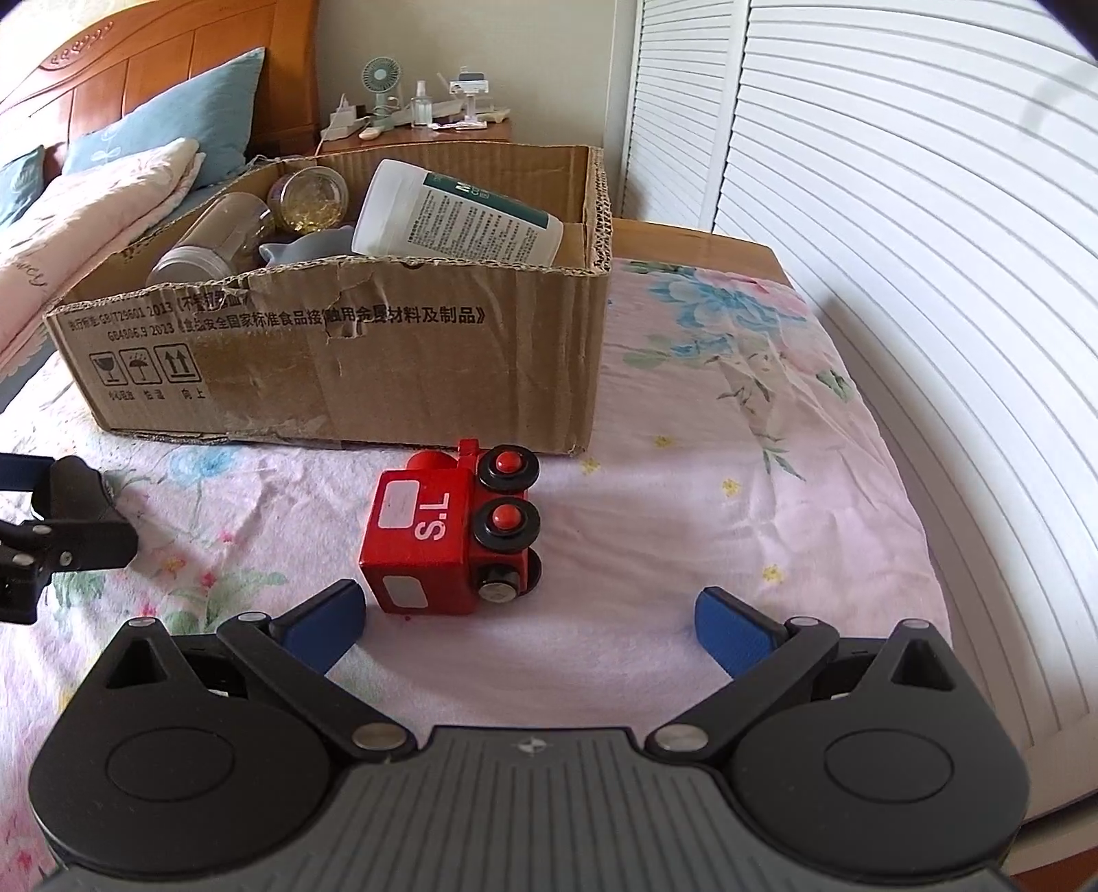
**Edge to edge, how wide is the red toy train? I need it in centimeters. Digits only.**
4.9

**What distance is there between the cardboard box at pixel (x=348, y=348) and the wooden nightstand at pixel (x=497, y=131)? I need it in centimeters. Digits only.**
111.0

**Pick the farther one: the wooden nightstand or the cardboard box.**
wooden nightstand

